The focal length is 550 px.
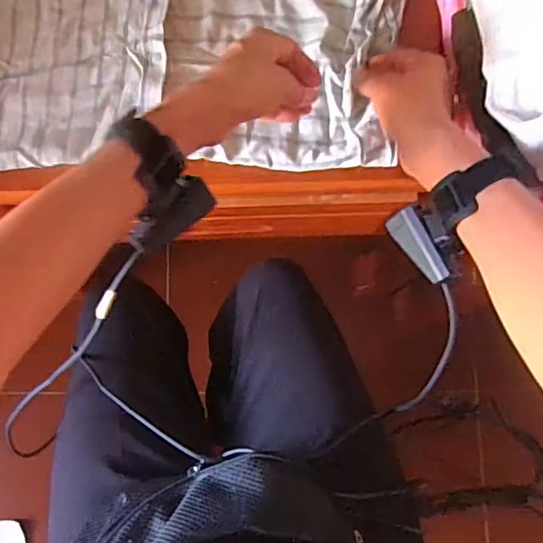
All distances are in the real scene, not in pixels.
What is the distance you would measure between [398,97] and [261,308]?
10.43 inches

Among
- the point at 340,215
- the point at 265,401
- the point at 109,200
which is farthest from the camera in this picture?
the point at 340,215

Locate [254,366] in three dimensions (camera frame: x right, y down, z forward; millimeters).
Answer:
(-23, 109, 619)

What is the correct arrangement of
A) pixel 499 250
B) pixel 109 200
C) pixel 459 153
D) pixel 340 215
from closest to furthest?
pixel 109 200
pixel 499 250
pixel 459 153
pixel 340 215

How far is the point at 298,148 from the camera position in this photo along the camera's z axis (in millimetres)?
567

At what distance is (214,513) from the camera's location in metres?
0.42

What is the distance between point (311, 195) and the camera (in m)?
0.63

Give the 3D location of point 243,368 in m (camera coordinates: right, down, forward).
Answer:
(-0.035, 0.112, 0.622)

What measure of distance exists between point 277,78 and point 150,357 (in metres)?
0.35

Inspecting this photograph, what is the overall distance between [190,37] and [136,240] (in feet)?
0.91

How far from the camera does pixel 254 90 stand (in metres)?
0.42

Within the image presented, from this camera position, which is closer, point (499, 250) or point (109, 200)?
point (109, 200)

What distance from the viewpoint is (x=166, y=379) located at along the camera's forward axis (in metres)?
0.64

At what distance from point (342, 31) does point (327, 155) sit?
13.0cm

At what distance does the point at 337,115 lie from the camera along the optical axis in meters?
0.58

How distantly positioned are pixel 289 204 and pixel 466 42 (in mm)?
219

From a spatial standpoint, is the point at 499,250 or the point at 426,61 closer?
the point at 499,250

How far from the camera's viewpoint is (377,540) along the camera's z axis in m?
0.47

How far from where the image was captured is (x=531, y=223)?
0.40 m

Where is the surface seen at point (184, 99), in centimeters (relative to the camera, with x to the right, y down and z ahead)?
(-6.2, -11.4, 38.3)

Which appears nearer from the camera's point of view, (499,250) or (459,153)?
(499,250)

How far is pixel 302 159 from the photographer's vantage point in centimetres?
56.1

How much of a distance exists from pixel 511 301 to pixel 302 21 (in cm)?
36.4
